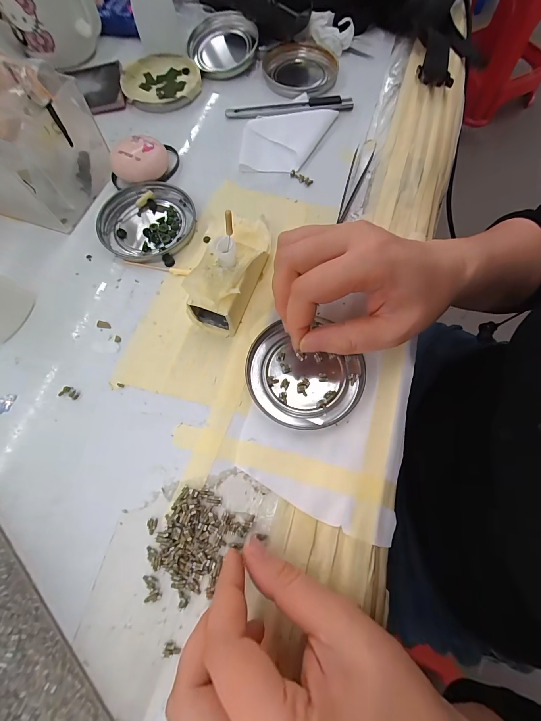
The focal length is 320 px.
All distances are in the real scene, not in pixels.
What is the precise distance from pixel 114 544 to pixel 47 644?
4.9 centimetres

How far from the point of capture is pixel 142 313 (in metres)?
0.245

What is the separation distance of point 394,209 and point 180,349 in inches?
8.51

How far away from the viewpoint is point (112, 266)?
0.849 feet

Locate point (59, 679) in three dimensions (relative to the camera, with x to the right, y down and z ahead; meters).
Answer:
(-0.104, 0.157, 0.163)

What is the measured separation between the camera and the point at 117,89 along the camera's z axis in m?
0.319

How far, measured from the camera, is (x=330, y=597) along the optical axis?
155 millimetres

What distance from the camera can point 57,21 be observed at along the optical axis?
0.314 metres

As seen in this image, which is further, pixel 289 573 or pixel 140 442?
pixel 140 442

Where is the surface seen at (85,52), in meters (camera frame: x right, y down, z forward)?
(-0.198, -0.331, 0.342)

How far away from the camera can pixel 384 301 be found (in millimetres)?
184

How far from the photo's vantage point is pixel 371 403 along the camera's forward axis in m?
0.212

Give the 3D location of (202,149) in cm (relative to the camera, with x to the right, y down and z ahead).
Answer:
(-6.7, -20.9, 31.2)

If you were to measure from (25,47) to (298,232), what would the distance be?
39.0 centimetres

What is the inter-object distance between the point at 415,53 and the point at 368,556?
488mm

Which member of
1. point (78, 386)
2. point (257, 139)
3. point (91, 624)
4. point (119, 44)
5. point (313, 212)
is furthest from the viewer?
point (119, 44)

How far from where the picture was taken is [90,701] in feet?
0.540

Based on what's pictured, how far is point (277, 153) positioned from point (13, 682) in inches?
15.54

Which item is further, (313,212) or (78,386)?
(313,212)

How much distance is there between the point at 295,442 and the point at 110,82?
1.323 ft

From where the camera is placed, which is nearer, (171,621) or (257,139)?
(171,621)

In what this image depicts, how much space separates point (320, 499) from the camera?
0.632 feet

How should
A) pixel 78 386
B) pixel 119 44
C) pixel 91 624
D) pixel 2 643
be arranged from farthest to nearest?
1. pixel 119 44
2. pixel 78 386
3. pixel 91 624
4. pixel 2 643
